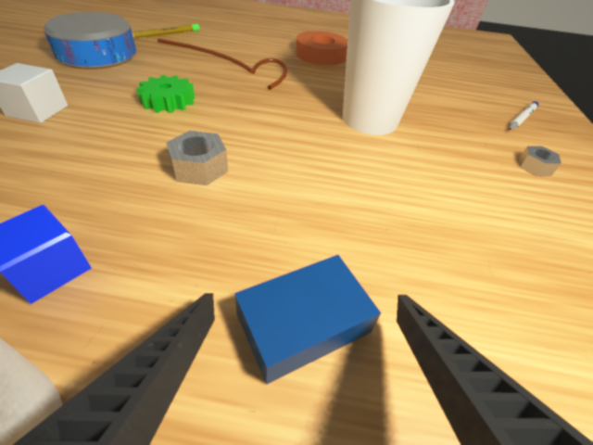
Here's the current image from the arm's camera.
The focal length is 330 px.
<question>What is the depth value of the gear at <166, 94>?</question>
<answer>Roughly 30.6 centimeters.</answer>
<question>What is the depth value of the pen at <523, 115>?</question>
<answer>Roughly 34.6 centimeters.</answer>
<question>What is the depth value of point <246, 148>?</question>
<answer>Roughly 28.0 centimeters.</answer>
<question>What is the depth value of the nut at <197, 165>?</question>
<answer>Roughly 23.1 centimeters.</answer>
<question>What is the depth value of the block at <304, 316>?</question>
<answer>Roughly 15.5 centimeters.</answer>
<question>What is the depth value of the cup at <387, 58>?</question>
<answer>Roughly 25.6 centimeters.</answer>
